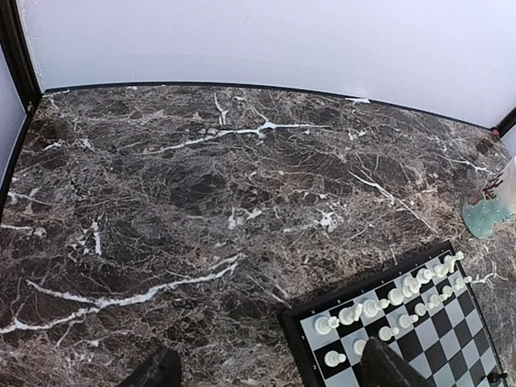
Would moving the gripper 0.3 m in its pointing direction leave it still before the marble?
No
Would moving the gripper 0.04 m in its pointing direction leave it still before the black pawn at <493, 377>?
Yes
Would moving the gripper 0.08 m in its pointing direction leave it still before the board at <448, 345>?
Yes
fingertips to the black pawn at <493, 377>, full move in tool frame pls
It's 0.311 m to the right, 0.238 m down and 0.089 m forward in the gripper's frame.
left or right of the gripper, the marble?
Left.
